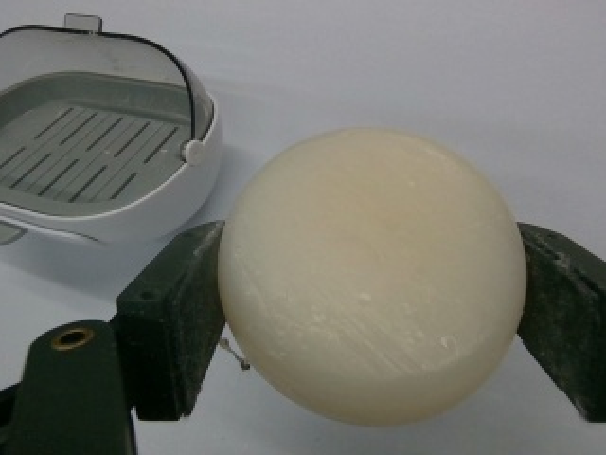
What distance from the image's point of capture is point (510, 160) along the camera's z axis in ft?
0.579

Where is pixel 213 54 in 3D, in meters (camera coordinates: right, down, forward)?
(-0.055, -0.108, 0.260)

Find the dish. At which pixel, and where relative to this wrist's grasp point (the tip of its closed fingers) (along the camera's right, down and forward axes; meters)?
[74, 158], offset (-0.119, -0.037, 0.080)

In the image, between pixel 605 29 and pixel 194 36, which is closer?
pixel 605 29

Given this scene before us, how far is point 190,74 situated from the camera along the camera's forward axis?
0.589 feet

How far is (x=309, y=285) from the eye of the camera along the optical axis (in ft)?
0.255

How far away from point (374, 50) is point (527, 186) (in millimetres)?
115

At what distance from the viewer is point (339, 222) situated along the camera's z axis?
8.2 centimetres

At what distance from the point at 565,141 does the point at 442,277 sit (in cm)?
14.2

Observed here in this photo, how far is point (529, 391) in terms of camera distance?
0.446 feet

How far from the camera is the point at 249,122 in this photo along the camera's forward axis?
225 millimetres

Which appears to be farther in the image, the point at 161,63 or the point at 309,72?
the point at 309,72

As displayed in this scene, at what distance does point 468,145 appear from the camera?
185mm

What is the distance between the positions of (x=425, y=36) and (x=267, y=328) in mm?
206

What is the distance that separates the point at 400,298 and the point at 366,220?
1.7 centimetres

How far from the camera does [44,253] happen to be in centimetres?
21.7

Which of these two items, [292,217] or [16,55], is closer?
[292,217]

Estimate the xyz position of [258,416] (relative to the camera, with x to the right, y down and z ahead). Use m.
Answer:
(-0.016, 0.070, 0.155)
